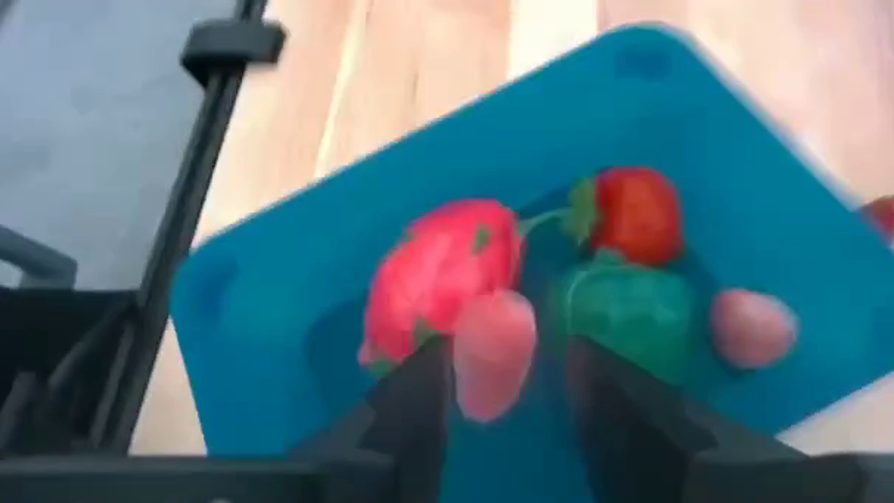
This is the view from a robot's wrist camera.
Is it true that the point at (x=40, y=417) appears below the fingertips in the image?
yes
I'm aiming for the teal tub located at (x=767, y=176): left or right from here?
right
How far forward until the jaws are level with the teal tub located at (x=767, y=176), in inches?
approximately 2.1 in
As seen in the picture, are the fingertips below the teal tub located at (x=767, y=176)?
yes
